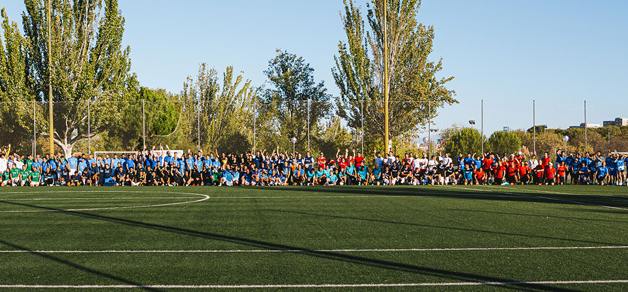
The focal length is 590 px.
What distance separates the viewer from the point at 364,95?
36.0 metres

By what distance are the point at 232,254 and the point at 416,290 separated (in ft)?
8.64

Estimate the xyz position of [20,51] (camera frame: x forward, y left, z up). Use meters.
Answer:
(34.36, 17.83, 5.75)

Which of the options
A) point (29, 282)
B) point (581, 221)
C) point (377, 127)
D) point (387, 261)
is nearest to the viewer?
point (29, 282)

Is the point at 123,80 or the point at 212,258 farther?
the point at 123,80

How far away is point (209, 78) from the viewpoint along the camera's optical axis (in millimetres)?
43835

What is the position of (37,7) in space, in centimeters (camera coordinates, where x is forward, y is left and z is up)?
(3511, 1714, 859)

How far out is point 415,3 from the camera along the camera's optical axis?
3603 cm

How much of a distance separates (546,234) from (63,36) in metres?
32.6

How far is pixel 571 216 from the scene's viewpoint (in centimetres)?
1203

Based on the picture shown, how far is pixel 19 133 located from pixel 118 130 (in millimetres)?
5162

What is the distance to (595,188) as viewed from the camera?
2242 cm

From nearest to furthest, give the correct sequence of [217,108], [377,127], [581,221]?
[581,221], [377,127], [217,108]

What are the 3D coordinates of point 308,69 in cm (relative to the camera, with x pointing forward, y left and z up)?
(4678, 51, 607)

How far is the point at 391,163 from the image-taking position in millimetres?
25792

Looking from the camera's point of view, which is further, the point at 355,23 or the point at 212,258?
the point at 355,23

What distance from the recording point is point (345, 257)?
7371 millimetres

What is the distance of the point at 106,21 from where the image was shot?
35993 mm

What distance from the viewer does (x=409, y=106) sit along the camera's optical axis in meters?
34.1

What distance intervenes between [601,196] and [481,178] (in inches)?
309

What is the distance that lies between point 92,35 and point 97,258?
105 feet

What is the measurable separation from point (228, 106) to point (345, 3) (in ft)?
38.4
